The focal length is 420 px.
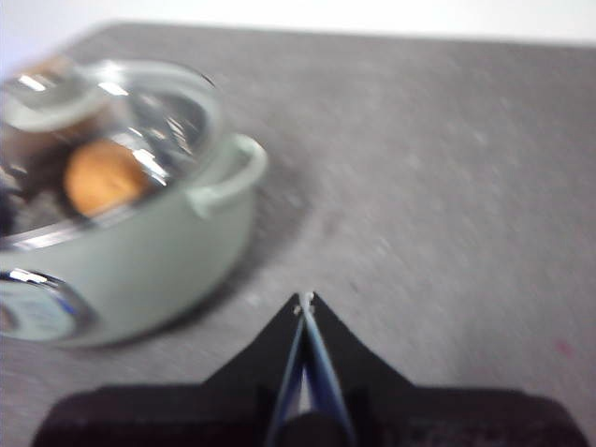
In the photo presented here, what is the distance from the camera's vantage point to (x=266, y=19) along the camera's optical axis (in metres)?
0.791

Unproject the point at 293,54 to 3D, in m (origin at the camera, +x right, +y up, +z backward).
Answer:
(-0.008, 0.280, -0.701)

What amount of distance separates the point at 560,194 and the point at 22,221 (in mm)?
510

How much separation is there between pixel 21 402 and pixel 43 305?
0.109 meters

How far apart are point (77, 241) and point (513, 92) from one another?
52.3cm

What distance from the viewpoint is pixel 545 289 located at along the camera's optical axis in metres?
0.337

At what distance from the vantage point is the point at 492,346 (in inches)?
12.25

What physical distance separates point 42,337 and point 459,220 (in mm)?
357

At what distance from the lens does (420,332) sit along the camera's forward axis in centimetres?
32.6

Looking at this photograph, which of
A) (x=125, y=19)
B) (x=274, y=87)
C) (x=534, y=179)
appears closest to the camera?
(x=534, y=179)

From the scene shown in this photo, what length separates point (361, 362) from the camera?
0.288ft

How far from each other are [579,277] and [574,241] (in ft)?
0.133

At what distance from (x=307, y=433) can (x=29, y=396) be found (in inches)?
12.58

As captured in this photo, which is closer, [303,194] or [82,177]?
[82,177]

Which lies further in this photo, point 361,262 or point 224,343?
point 361,262

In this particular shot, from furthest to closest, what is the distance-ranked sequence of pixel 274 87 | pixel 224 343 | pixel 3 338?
pixel 274 87 → pixel 3 338 → pixel 224 343

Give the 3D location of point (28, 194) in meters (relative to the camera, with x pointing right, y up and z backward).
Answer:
(-0.257, 0.028, -0.409)

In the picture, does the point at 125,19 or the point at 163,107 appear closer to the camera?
the point at 163,107

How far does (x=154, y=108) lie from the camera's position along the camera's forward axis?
0.412m

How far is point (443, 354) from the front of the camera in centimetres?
31.2

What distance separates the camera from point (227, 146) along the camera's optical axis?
324 millimetres

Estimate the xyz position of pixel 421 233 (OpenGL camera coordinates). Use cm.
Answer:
(11.6, -1.0, -39.5)

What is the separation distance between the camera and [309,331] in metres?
0.107
